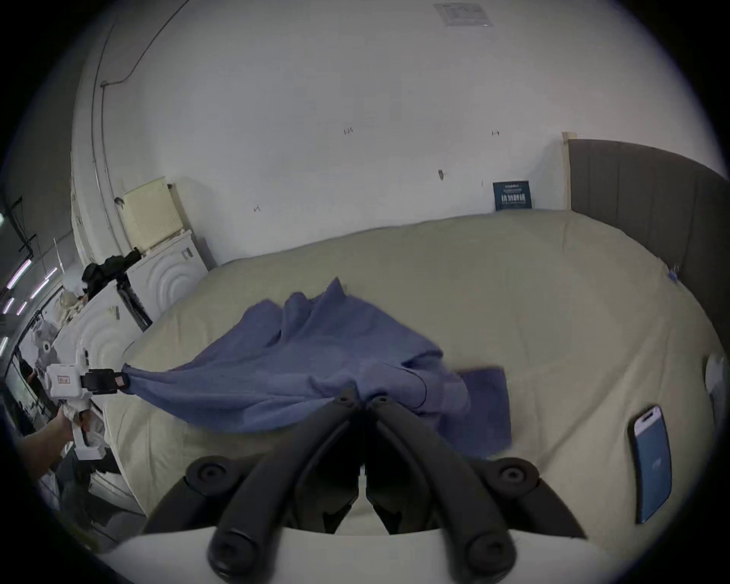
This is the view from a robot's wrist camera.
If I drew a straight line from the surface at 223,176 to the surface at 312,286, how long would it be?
About 1.085 m
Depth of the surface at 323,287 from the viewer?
About 0.550 m
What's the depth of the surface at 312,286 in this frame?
About 0.575 m
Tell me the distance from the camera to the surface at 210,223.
About 1.230 m
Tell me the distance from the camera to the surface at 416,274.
About 0.485 m
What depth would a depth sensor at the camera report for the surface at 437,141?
About 0.722 m
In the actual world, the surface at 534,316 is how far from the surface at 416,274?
About 0.271 m
